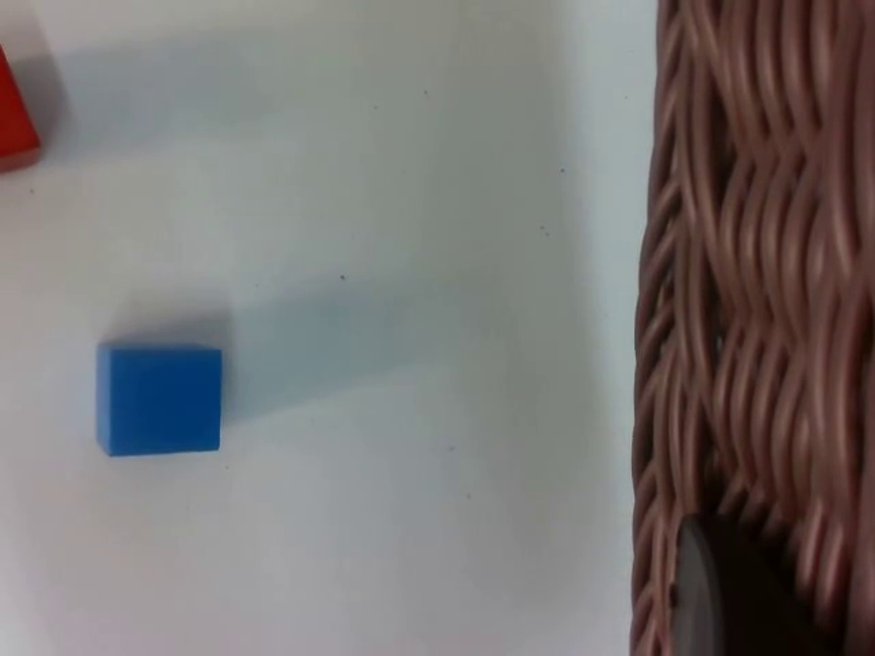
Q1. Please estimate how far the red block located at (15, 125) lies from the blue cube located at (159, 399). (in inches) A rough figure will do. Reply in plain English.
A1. Going straight from the red block located at (15, 125) to the blue cube located at (159, 399) covers 3in.

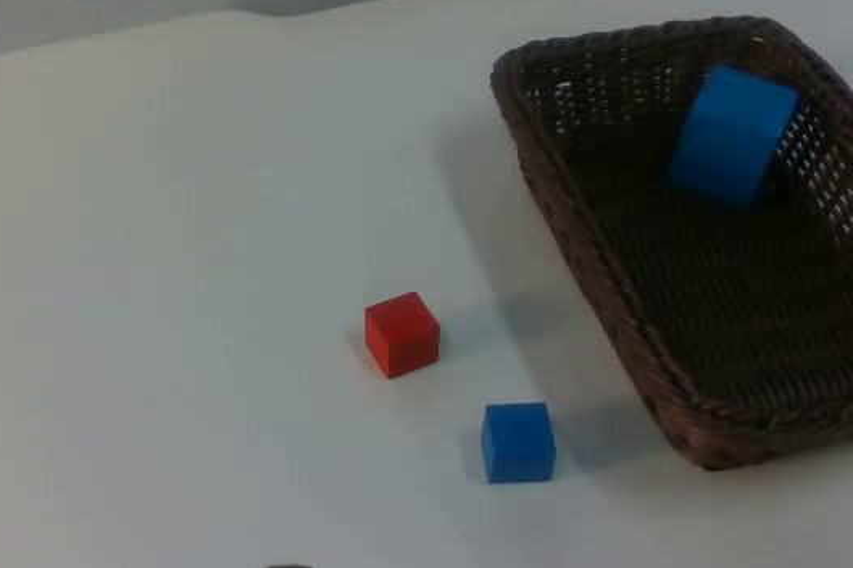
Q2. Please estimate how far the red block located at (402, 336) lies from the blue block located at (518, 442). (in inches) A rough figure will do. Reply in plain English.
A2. Going straight from the red block located at (402, 336) to the blue block located at (518, 442) covers 3in.

